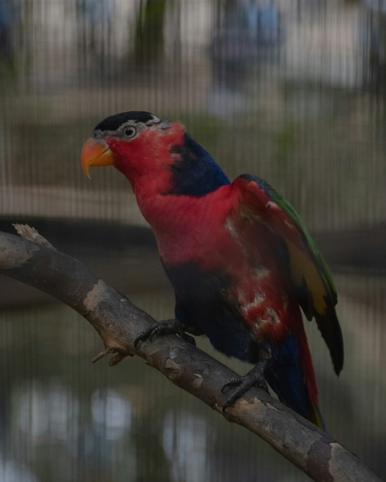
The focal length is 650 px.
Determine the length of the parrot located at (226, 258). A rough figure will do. Along its longest axis, the parrot located at (226, 258) measures 28 centimetres.
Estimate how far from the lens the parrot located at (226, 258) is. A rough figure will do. The parrot located at (226, 258) has a depth from the camera of 48 centimetres.
